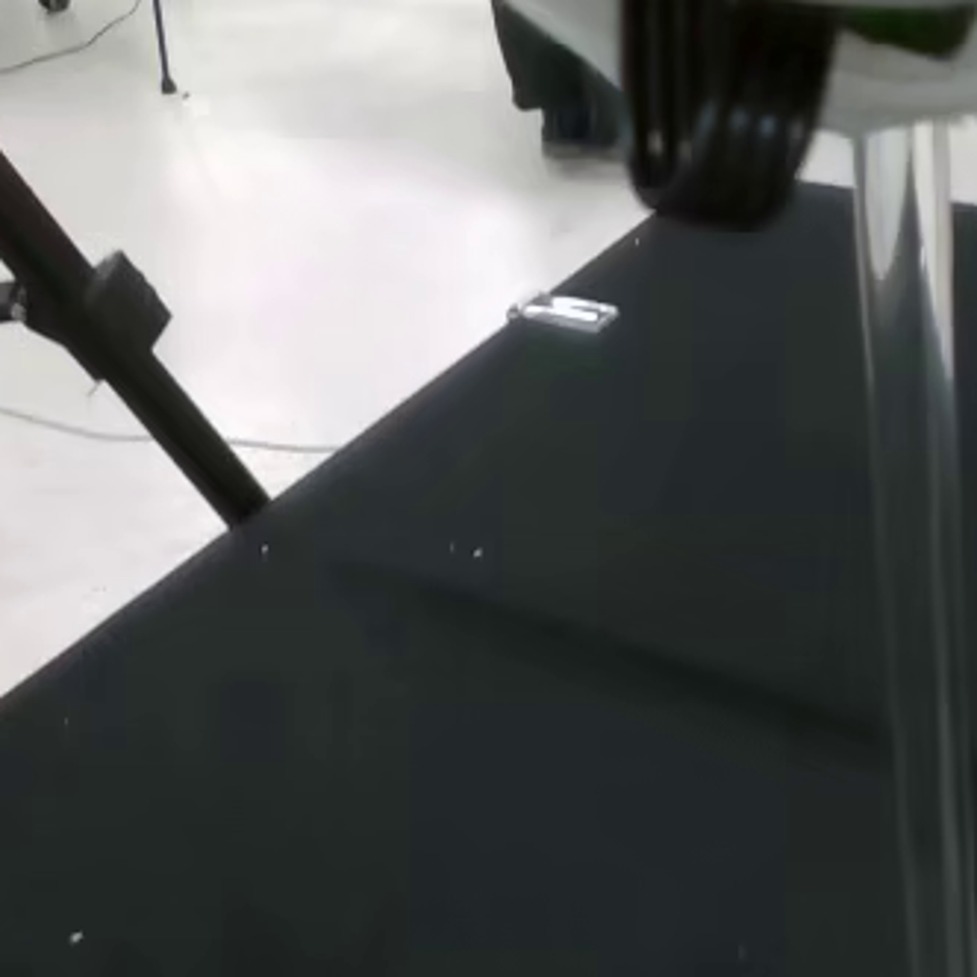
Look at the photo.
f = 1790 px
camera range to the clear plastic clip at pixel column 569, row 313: 77 centimetres
